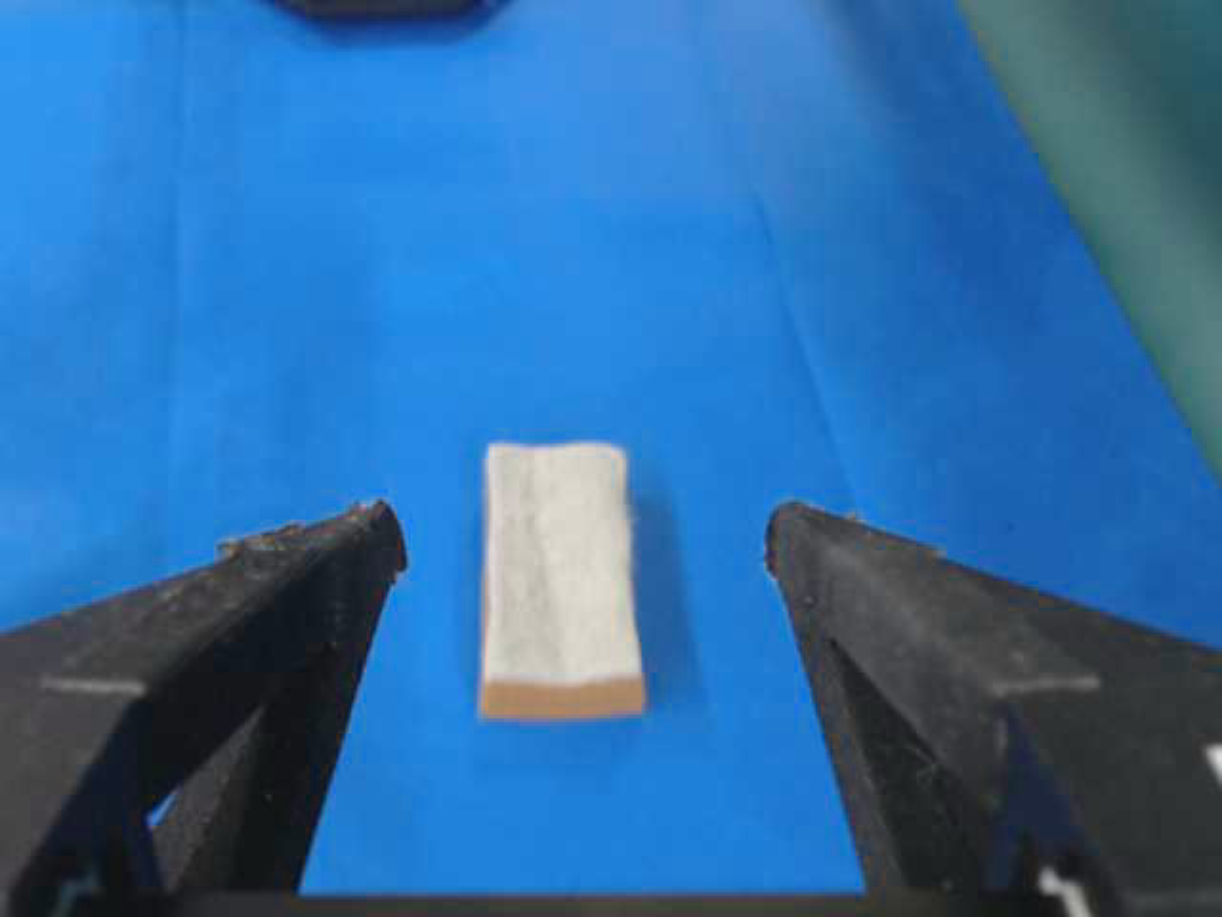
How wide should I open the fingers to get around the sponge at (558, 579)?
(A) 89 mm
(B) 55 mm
(B)

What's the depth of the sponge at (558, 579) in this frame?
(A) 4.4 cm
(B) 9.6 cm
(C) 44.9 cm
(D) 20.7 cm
(C)

